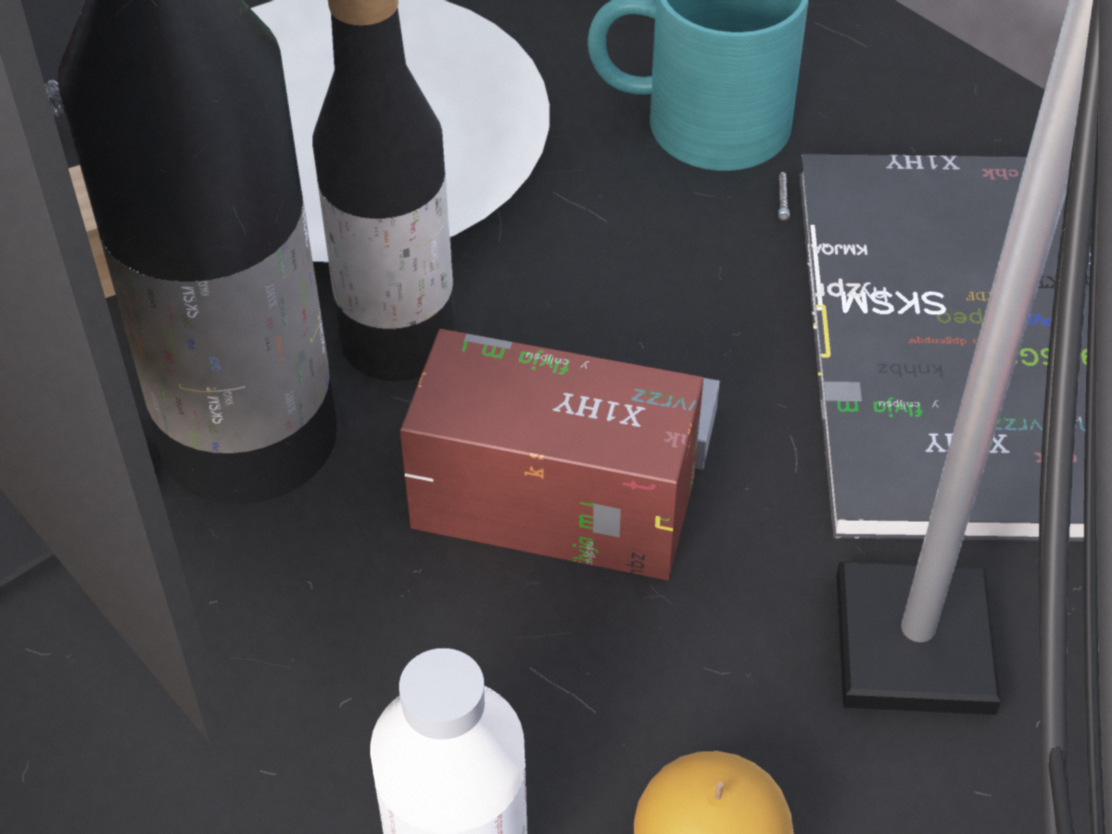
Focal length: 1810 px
the spot at pixel (408,451) depth value = 0.814 m
the box located at (551,452) depth value = 0.794 m
the bottle located at (448,752) depth value = 0.649 m
the spot at pixel (768,48) depth value = 0.955 m
the bolt located at (783,197) depth value = 0.996 m
the mug located at (713,75) depth value = 0.966 m
line length the spot at pixel (1072,366) to the mug located at (713,75) = 0.450 m
